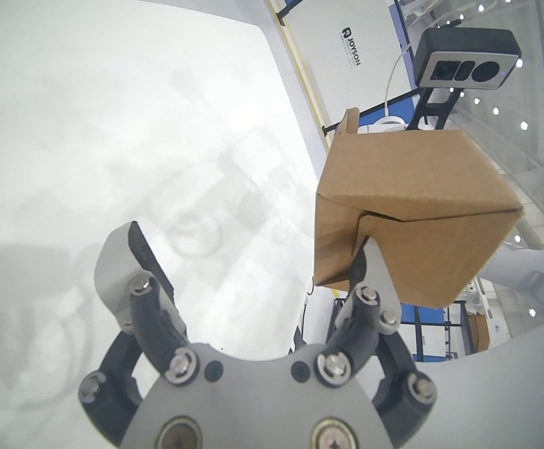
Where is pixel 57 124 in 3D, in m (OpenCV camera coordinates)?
(-0.172, -0.088, 0.158)

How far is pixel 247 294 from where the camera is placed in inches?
12.86

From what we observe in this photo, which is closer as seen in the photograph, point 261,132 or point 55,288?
point 55,288

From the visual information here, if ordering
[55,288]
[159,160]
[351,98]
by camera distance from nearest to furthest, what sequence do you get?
1. [55,288]
2. [159,160]
3. [351,98]

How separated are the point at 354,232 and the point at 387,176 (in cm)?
3.4

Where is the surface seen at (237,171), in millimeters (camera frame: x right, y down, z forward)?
(-38, -96, 346)

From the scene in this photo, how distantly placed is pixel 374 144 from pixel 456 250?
0.245ft

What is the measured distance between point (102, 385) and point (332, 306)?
2.39 metres

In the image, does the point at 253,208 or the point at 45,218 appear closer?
the point at 45,218

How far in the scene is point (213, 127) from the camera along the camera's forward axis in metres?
0.31

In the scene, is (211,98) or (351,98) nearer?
(211,98)

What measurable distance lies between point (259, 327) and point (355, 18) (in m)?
3.11

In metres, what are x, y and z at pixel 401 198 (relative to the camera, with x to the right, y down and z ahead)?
(0.065, -0.014, 0.092)

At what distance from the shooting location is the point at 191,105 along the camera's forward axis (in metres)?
0.28

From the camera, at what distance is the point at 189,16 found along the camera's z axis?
0.975 feet

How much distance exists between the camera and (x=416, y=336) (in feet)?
5.37

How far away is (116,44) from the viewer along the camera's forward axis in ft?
0.67

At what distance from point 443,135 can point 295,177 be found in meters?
0.42

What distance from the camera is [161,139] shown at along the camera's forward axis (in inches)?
9.40

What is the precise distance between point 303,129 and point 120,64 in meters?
2.37

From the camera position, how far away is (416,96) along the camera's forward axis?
7.005ft

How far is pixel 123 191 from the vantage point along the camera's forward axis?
19.6 centimetres

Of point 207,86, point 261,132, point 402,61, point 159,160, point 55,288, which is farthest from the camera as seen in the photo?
point 402,61
